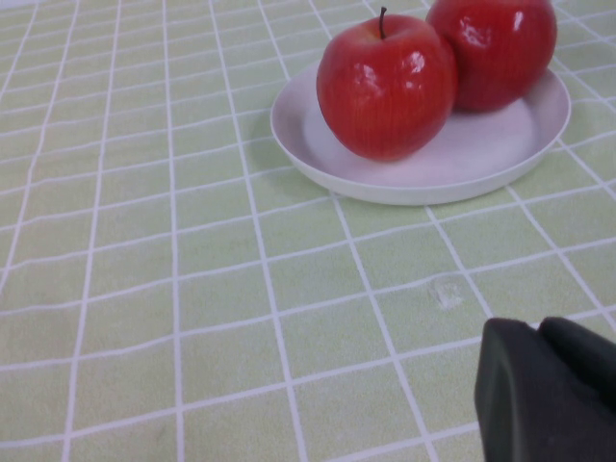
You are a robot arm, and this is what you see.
The surface at (286, 413) is at a depth of 24 centimeters.
Straight-line distance, the white plate at (462, 164) to the surface at (283, 115): 13 centimeters.
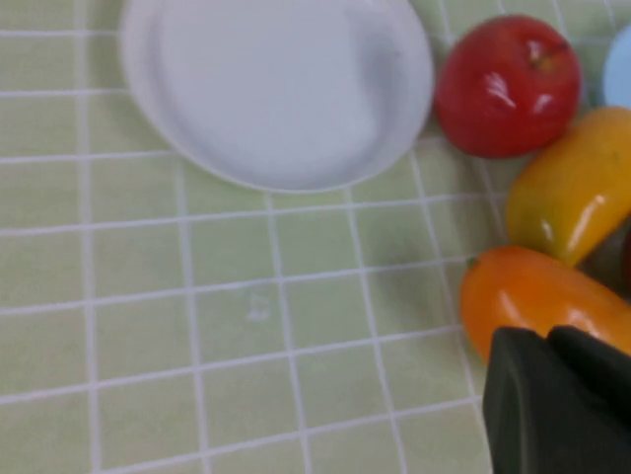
The surface at (284, 39) is at a depth of 37 centimeters.
Straight-line distance, the orange mango at (527, 297) to the white plate at (277, 89): 19 centimeters.
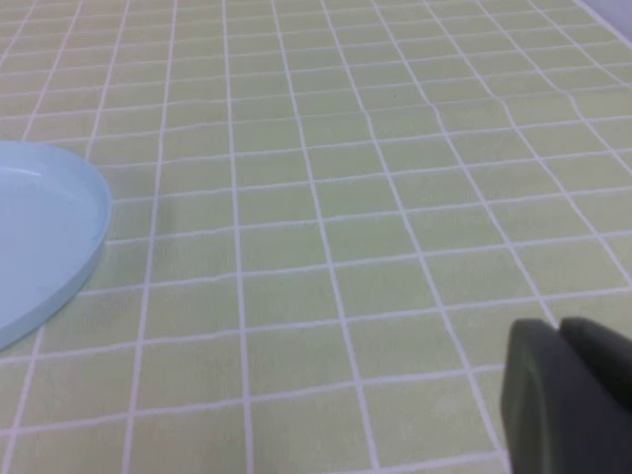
The blue plate at (15, 245) is at a depth of 36 centimeters.
Straight-line distance, the surface at (594, 29) to the surface at (412, 287): 38 centimeters.
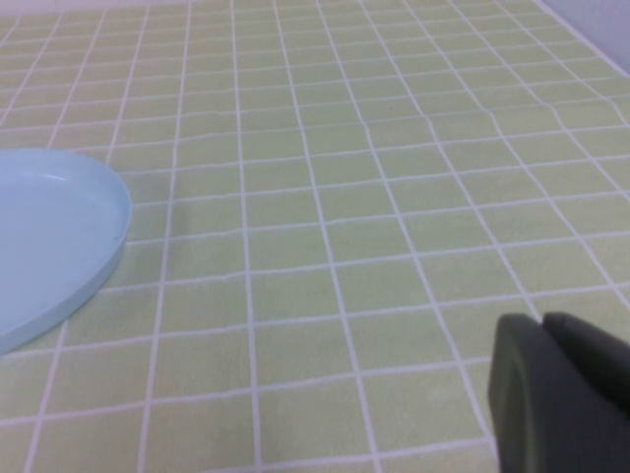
The blue plate at (49, 246) is at a depth of 36 centimeters.
Straight-line distance, the blue plate at (49, 246) to the surface at (177, 211): 8 centimeters.
